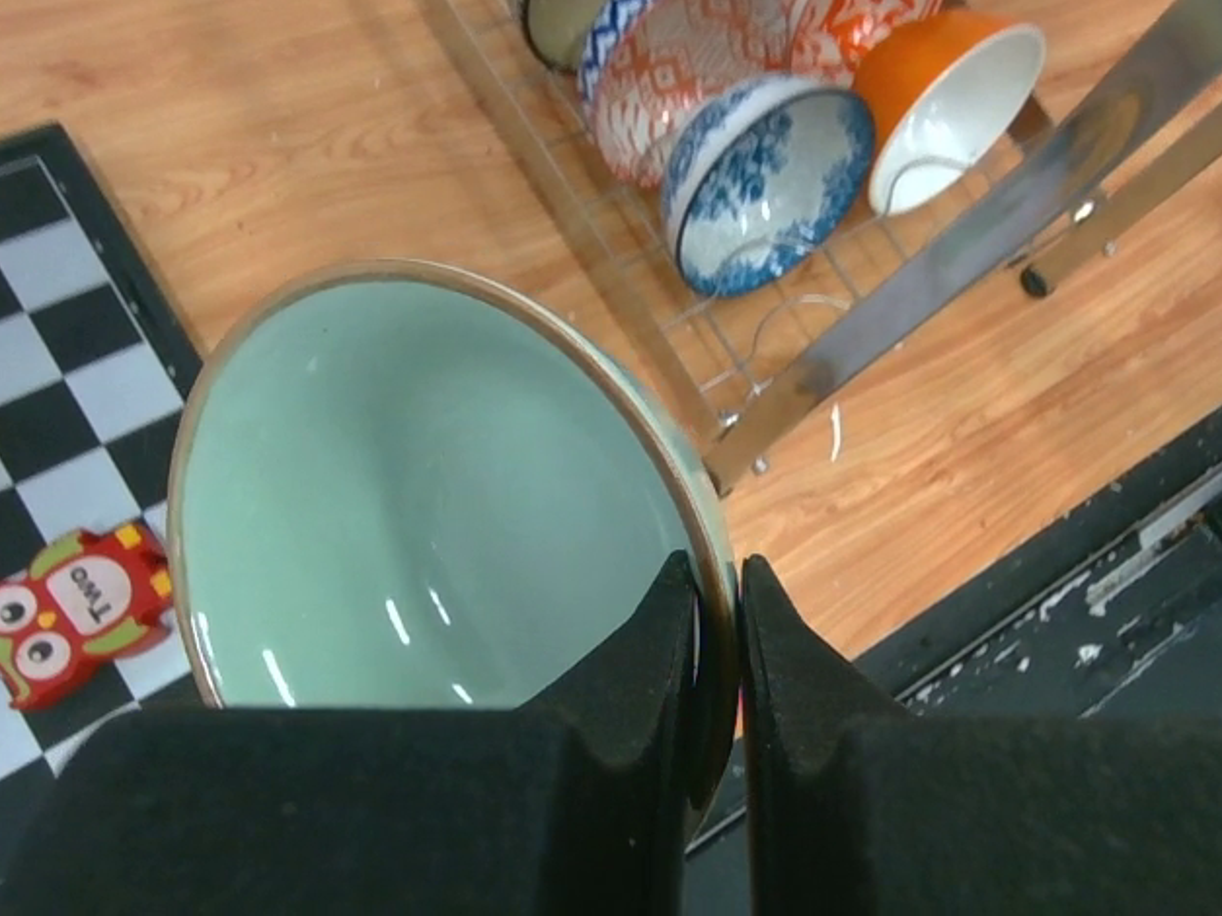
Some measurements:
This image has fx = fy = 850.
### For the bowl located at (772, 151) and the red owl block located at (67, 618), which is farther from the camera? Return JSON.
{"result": "bowl"}

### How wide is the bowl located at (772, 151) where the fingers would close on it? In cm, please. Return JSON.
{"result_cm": 11.1}

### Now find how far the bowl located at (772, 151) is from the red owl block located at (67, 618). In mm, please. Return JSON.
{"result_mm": 379}

